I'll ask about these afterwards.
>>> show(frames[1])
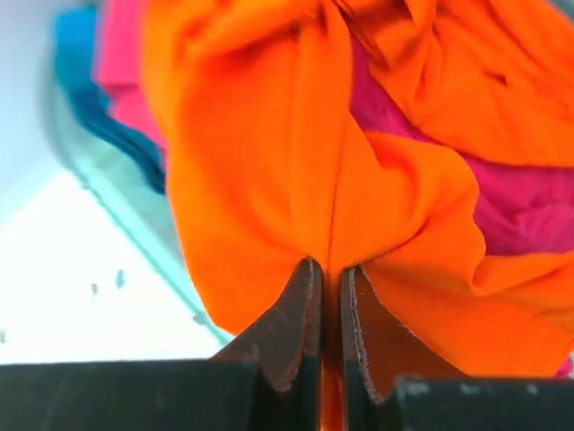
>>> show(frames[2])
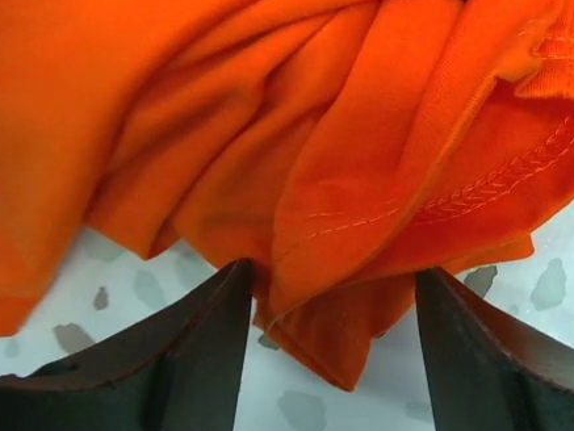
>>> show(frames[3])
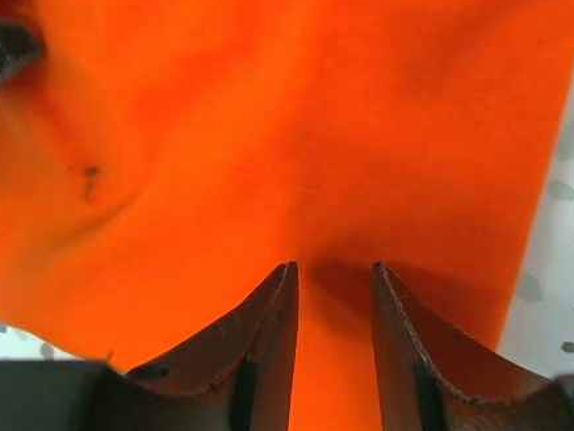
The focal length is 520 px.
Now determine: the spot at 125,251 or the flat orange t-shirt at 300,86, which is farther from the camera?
The spot at 125,251.

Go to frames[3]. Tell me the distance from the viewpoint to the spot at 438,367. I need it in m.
0.073 m.

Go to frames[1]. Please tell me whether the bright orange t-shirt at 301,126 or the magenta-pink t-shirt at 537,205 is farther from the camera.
The magenta-pink t-shirt.

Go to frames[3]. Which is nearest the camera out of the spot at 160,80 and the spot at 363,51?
The spot at 363,51.

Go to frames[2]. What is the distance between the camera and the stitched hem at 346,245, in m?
0.111 m.

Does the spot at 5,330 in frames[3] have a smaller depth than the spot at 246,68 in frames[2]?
No.

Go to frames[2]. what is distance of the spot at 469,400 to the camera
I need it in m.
0.090 m.

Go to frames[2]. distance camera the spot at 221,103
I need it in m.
0.120 m.

